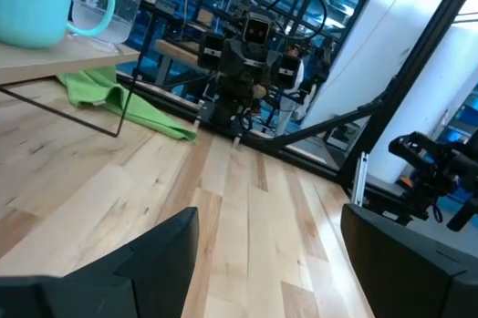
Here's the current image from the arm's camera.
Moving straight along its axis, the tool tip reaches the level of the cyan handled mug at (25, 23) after 16 centimetres.
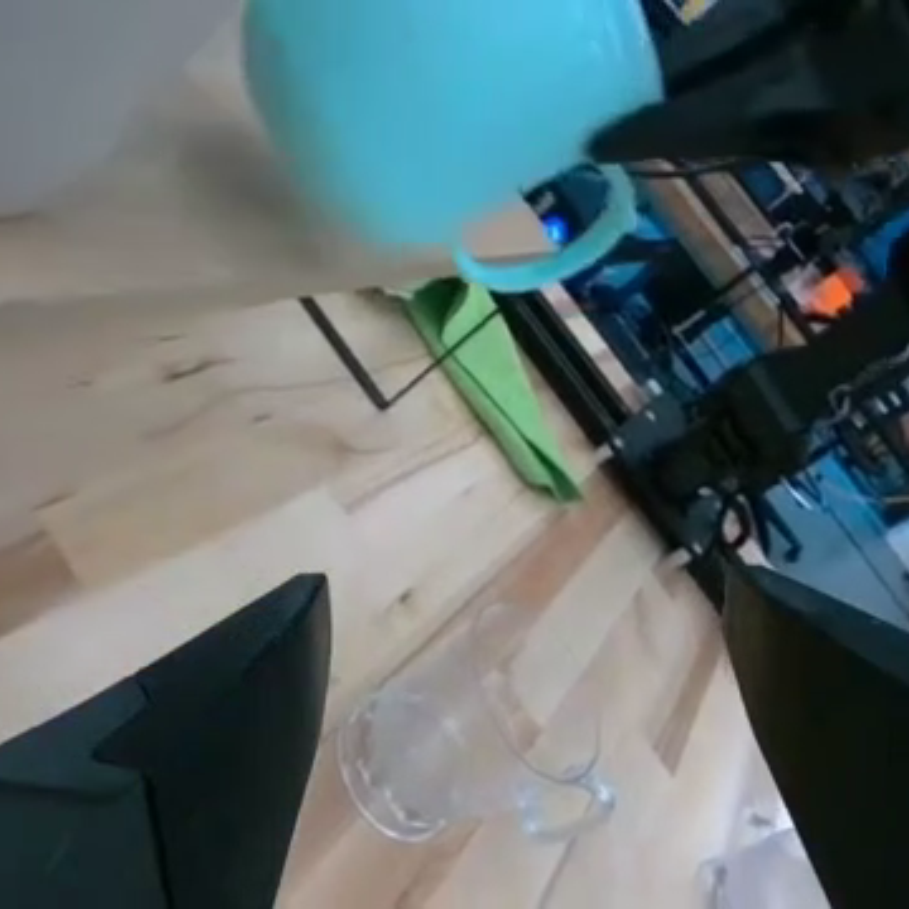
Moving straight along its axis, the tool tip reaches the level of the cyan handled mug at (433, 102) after 12 centimetres.
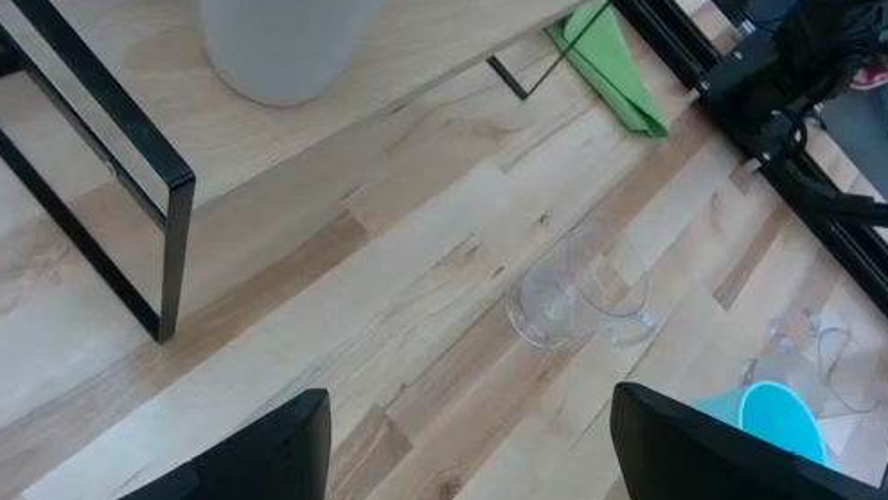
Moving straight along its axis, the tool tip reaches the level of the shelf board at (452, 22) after 28 centimetres.
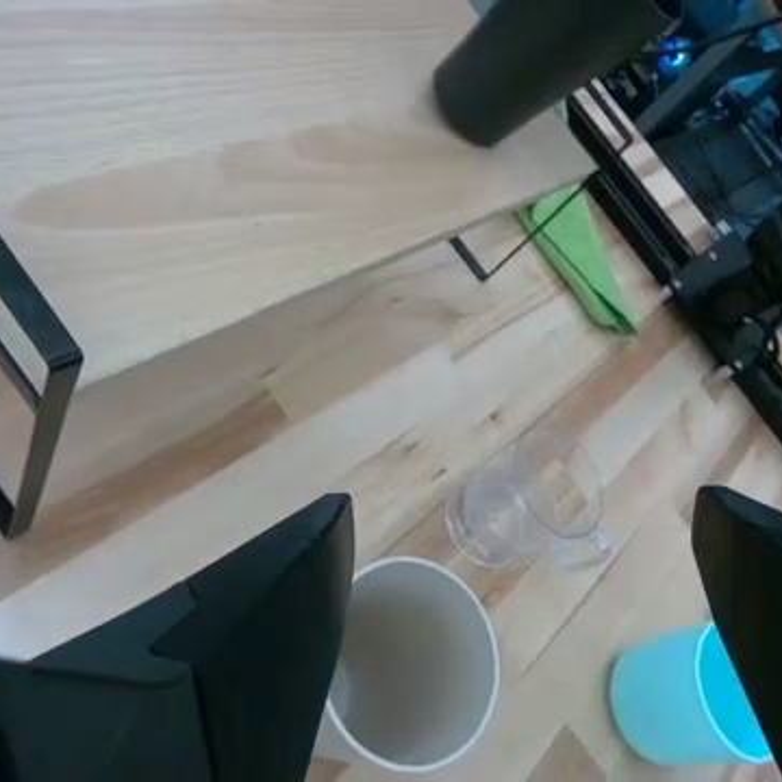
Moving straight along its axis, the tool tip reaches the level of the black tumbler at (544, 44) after 32 centimetres.
